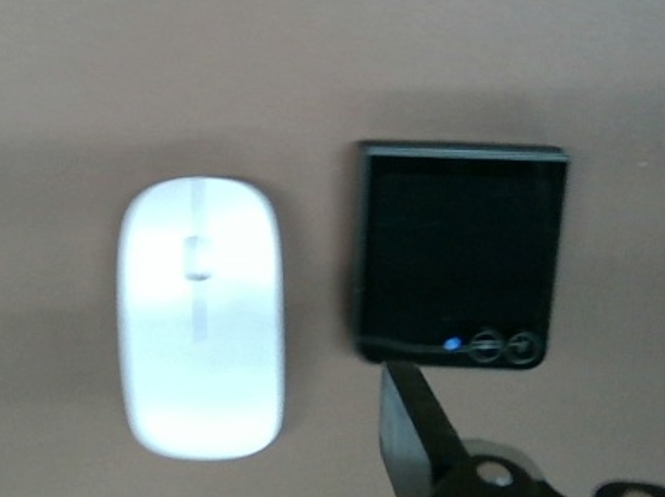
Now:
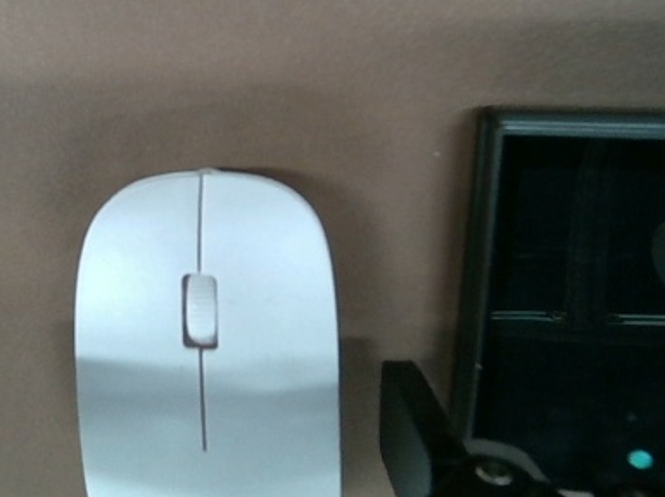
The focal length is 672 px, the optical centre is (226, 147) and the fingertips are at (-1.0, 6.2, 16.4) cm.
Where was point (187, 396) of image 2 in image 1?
[188, 309]
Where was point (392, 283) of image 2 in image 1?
[312, 242]
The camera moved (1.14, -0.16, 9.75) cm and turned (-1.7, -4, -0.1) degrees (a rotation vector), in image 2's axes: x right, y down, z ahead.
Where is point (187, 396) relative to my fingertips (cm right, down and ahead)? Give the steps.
In image 1: (188, 309)
Lens distortion: small
With the camera's turn undone = (188, 309) rotated by (1.7, 4, 0.1) degrees = (235, 288)
Disparity in y = 288 - 396 = -108 px
Pixels from centre = 288 - 147 = 141 px
Depth = (focal length * move down - pixels from centre * move ahead) / disparity = (672 * (-0.16) - 141 * 9.75) / (-108) = (-107.52 - 1374.75) / (-108) = -1482.27 / (-108) = 13.7 cm
Right of the camera = (x - centre x) * depth / focal length = (187 - 226) * 13.7 / 672 = -0.8 cm
Down from the camera = (y - centre y) * depth / focal length = (396 - 147) * 13.7 / 672 = 5.1 cm
Offset = (right, down, depth) - fingertips = (-0.8, 5.1, 13.7) - (-1.0, 6.2, 16.4) = (0.2, -1.1, -2.7) cm
Is that point where the fingertips would close? maybe
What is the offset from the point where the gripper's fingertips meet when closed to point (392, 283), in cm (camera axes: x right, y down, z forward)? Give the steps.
In image 1: (312, 242)
Lens distortion: small
With the camera's turn undone = (312, 242) rotated by (1.7, 4, 0.1) degrees = (360, 223)
Disparity in y = 223 - 283 = -60 px
Pixels from centre = 223 - 147 = 76 px
Depth = (focal length * move down - pixels from centre * move ahead) / disparity = (672 * (-0.16) - 76 * 9.75) / (-60) = (-107.52 - 741) / (-60) = -848.52 / (-60) = 14.1 cm
Right of the camera = (x - centre x) * depth / focal length = (392 - 226) * 14.1 / 672 = 3.5 cm
Down from the camera = (y - centre y) * depth / focal length = (283 - 147) * 14.1 / 672 = 2.9 cm
Offset = (right, down, depth) - fingertips = (3.5, 2.9, 14.1) - (-1.0, 6.2, 16.4) = (4.5, -3.3, -2.3) cm
Is that point where the fingertips would close? no
